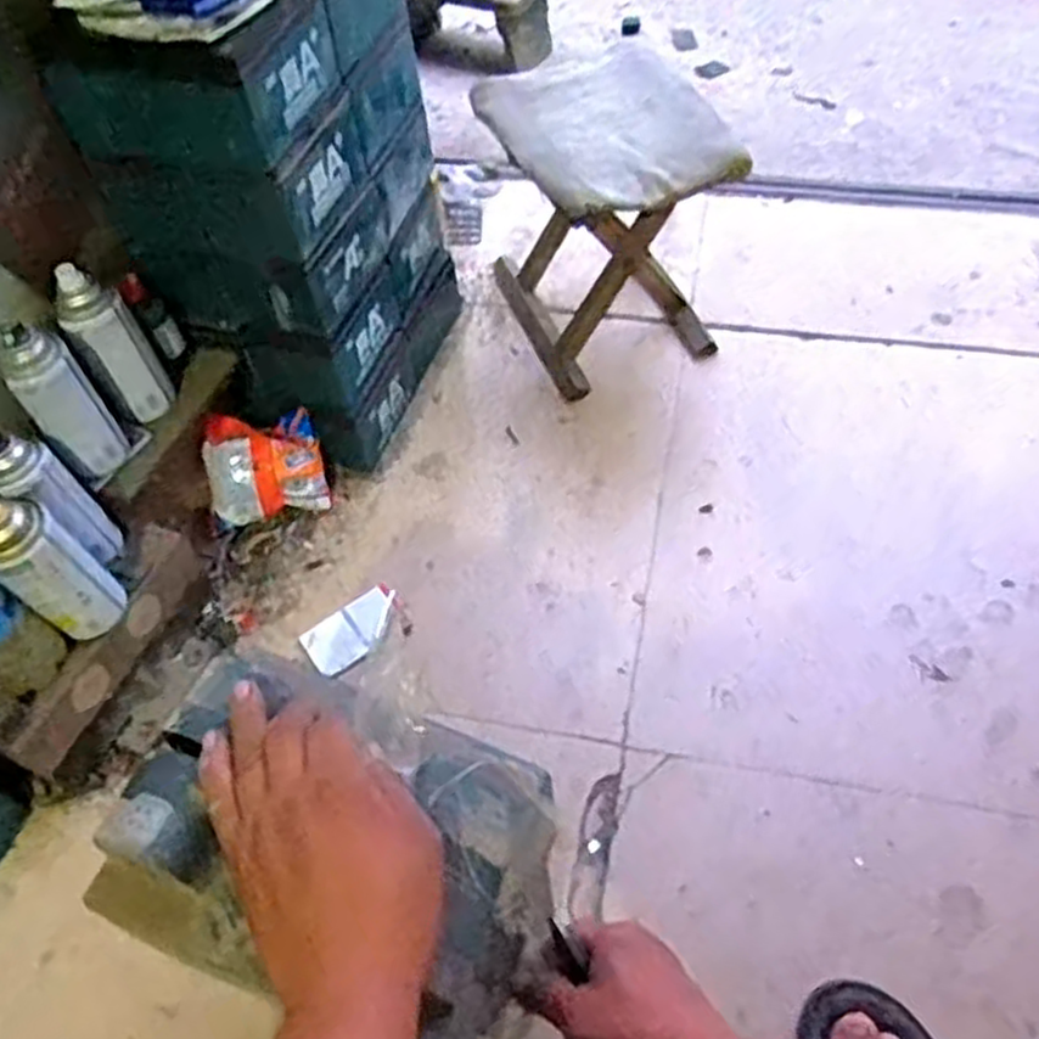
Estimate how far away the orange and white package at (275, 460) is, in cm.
101.4
